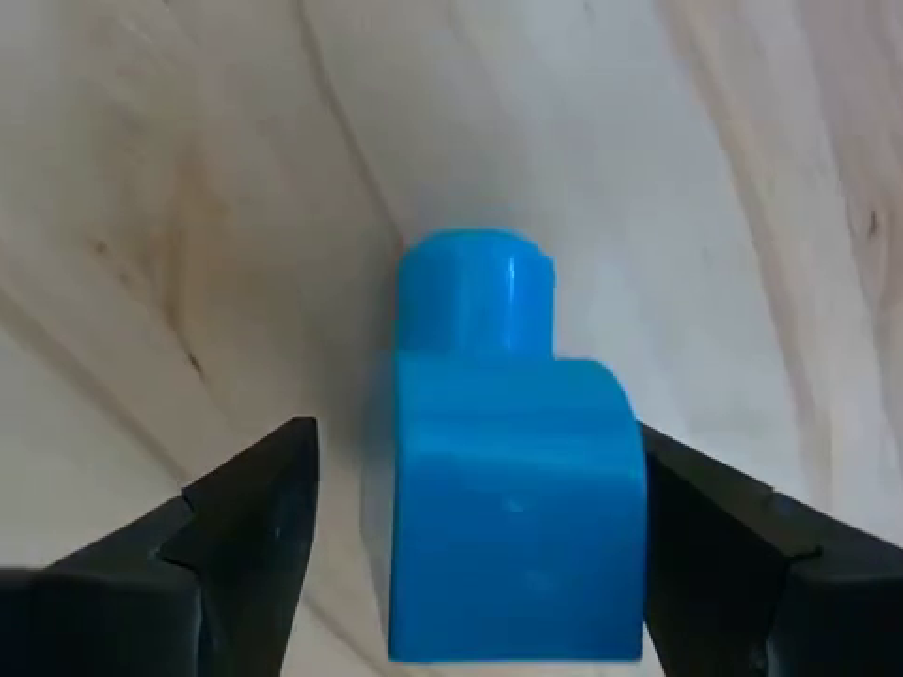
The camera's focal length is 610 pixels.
Question: In which direction and by how much should the end effector translate sideways to align with the small blue block?
Answer: 0.4 cm to the right.

Question: The small blue block — depth?
Answer: It's about 7.5 cm away.

